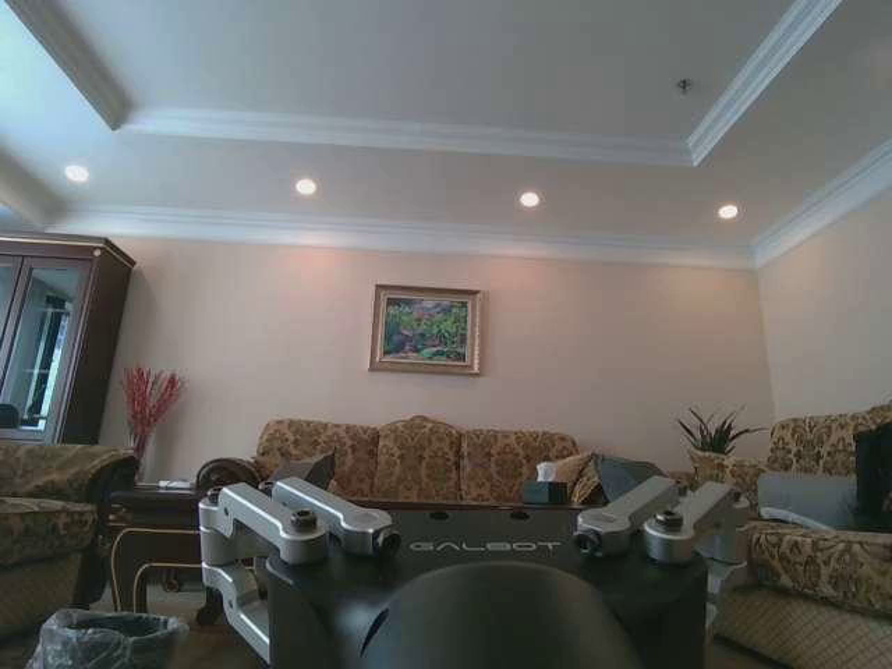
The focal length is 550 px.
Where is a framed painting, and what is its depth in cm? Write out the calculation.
Location: (427, 328)
Endpoints: (373, 327), (480, 332)
Apparent size = √((480 - 373)² + (332 - 327)²) = 107 px
Actual size ≈ 77.6 cm
Distance from the camera = focal length × actual size / apparent size = 550 × 77.6 / 107 = 398.9 cm
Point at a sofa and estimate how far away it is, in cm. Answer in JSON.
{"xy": [418, 459], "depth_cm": 343.2}
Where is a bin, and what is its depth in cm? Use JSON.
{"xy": [105, 641], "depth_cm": 98.9}
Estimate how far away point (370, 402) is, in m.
3.820
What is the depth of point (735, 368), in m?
4.020
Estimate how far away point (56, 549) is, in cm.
185.2
